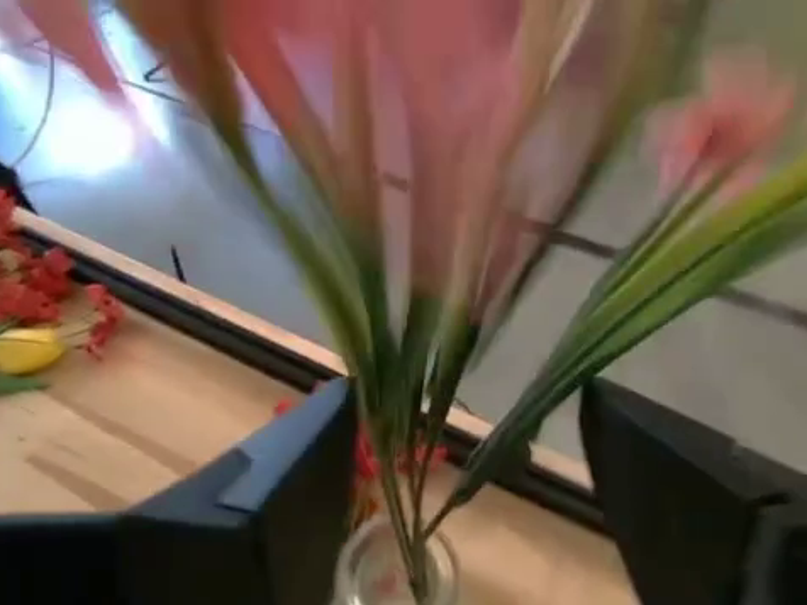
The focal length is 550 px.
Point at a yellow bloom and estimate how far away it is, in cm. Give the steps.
Position in the image: (27, 348)
Edge pixels: (28, 329), (28, 373)
Span in pixels = 373 - 329 = 44 px
True span ~ 3.4 cm
Depth = focal length * true span / span in pixels = 550 * 3.4 / 44 = 42.5 cm
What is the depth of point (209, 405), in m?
0.42
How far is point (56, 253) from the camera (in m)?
0.47
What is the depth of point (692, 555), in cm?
6.9
